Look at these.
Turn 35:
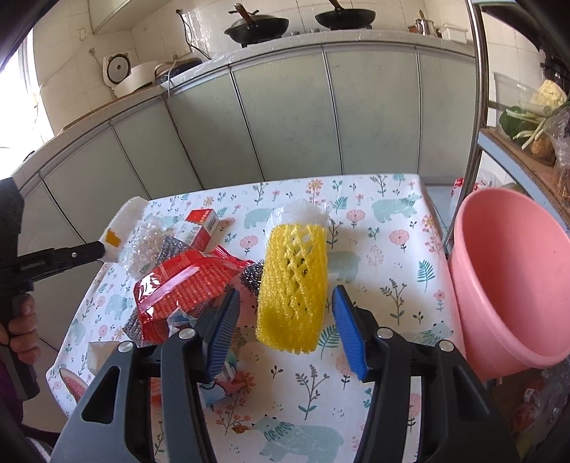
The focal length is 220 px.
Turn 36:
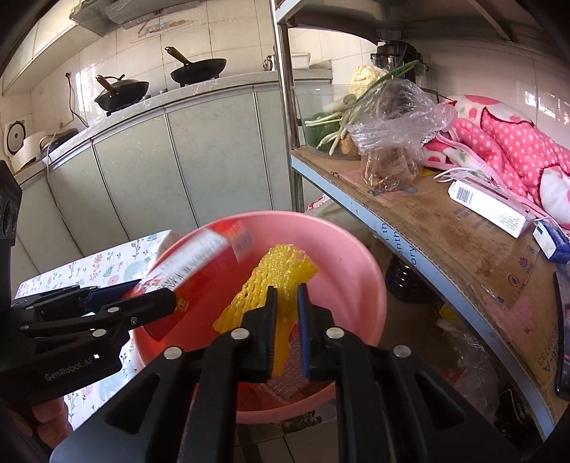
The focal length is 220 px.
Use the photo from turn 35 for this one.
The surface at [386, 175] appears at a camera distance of 27.9 cm.
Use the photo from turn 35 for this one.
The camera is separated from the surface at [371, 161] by 94.9 cm.
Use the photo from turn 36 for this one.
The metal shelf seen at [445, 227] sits 19.6 cm from the camera.
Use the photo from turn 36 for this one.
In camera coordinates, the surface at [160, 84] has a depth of 99.7 cm.
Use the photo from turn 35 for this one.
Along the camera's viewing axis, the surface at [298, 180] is 31.6 cm out.
